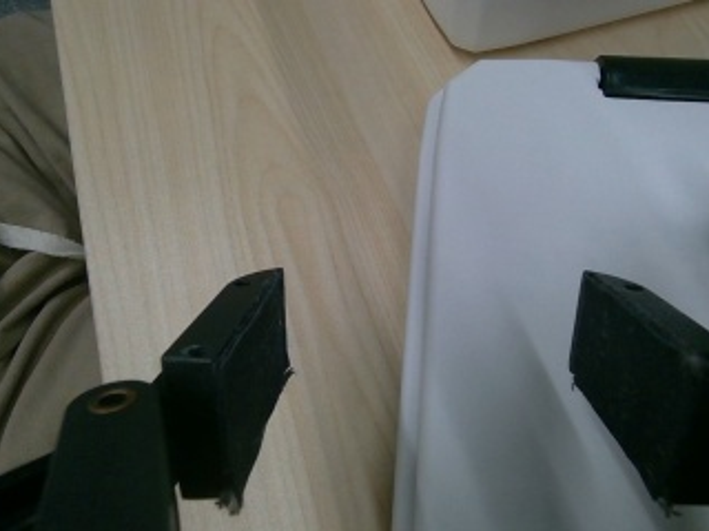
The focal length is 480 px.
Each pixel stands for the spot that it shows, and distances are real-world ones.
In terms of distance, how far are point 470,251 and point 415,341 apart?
0.098ft

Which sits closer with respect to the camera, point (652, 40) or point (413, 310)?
point (413, 310)

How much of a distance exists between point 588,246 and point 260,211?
0.360ft

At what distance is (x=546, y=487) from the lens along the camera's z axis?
0.354ft

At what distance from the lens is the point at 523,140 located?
0.15 m

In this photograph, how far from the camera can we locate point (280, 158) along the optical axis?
185 mm

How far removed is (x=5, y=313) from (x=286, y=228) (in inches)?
7.59

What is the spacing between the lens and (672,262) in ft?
0.42

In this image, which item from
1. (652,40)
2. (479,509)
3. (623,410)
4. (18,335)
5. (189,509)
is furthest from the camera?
(18,335)

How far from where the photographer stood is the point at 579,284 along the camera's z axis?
127 mm

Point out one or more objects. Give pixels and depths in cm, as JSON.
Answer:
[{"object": "bare table", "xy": [247, 167], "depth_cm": 18.4}, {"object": "latch", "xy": [707, 76], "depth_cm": 14.9}, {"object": "lid", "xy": [579, 222], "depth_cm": 13.4}]

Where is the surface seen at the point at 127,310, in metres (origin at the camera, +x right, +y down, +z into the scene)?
(-0.075, 0.015, 0.164)

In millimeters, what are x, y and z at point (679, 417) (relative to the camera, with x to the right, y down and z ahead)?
(46, 21, 65)

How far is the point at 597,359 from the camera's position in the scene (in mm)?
85

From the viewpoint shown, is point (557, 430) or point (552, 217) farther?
point (552, 217)

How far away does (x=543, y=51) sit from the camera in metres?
0.20

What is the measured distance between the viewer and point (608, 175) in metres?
0.14

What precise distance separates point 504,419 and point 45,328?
9.80 inches
